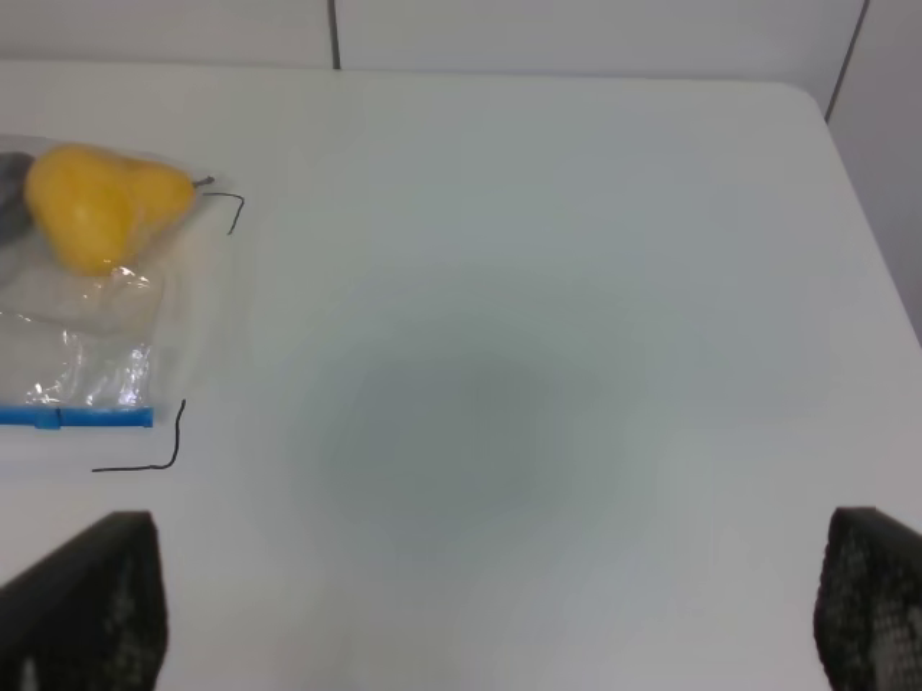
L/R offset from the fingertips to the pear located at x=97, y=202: 19.6 cm left
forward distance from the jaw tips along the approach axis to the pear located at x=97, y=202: 39.5 cm
